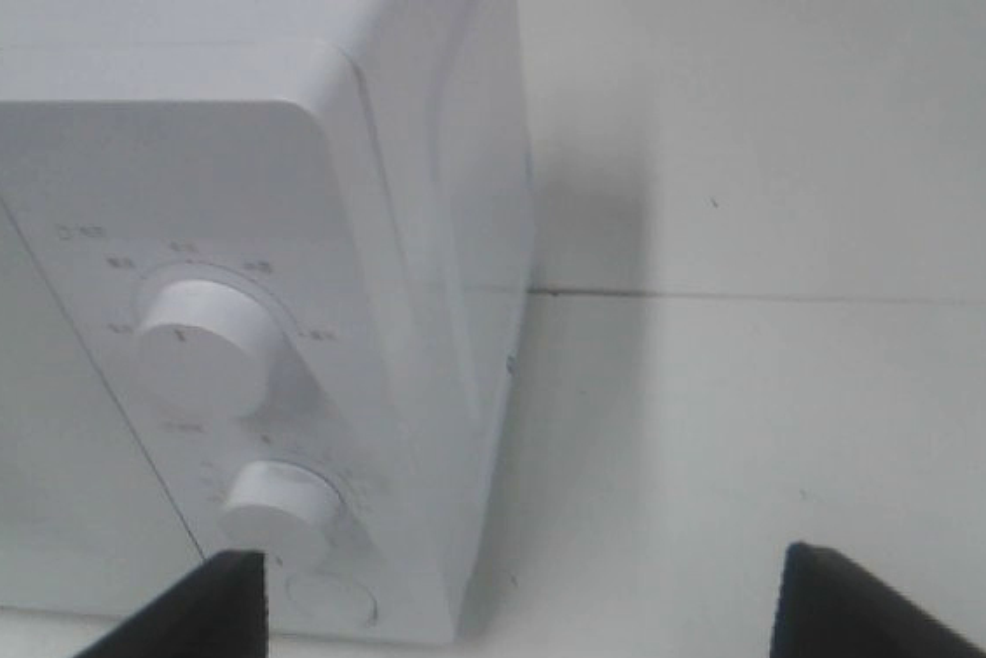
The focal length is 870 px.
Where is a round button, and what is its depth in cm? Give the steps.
Position in the image: (212, 344)
Edge pixels: (144, 319), (271, 377)
Apparent size = sqrt((271 - 144)**2 + (377 - 319)**2) = 140 px
Real size ~ 3.6 cm
Depth = focal length * real size / apparent size = 870 * 3.6 / 140 = 22.4 cm
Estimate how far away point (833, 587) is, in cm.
10.3
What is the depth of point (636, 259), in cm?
57.2
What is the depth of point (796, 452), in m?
0.448
